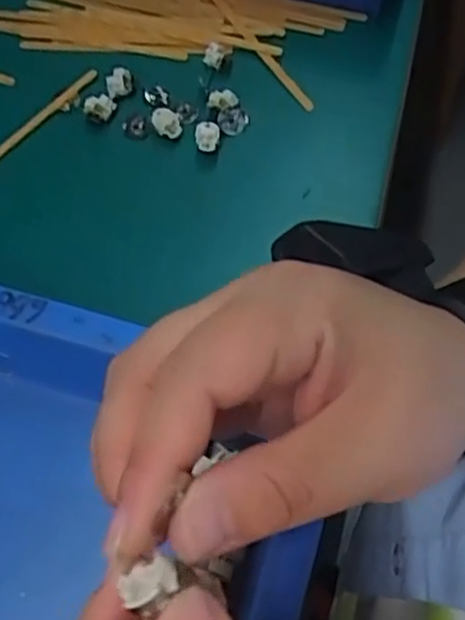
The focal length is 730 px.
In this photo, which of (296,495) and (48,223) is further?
(48,223)

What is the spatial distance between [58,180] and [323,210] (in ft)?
0.468

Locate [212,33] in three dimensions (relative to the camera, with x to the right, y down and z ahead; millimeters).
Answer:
(-11, -162, 436)

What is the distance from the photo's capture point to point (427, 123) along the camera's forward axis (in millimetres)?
1239

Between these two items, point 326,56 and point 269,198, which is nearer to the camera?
point 269,198

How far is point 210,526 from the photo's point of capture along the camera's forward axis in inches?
6.54

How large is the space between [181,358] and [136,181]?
0.245 m

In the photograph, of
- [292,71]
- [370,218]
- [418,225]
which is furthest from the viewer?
[418,225]

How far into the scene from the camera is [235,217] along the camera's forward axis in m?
0.397

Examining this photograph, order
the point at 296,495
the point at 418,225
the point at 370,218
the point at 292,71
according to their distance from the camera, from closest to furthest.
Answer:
the point at 296,495
the point at 370,218
the point at 292,71
the point at 418,225

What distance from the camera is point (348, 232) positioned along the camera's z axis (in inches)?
10.39

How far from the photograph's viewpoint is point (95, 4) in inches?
18.01

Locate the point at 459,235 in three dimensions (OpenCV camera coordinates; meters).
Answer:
(0.436, -0.143, 1.379)

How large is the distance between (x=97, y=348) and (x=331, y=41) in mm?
249

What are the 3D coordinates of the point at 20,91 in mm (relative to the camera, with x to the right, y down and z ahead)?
(-120, -124, 432)

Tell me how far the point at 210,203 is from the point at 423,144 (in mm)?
966

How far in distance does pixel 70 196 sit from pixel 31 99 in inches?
2.72

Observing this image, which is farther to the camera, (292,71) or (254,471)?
(292,71)

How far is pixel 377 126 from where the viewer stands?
1.323 ft

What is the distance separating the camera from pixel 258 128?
406mm

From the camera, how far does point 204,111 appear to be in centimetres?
41.0

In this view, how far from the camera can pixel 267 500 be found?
171 millimetres

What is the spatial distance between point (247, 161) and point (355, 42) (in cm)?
11.1
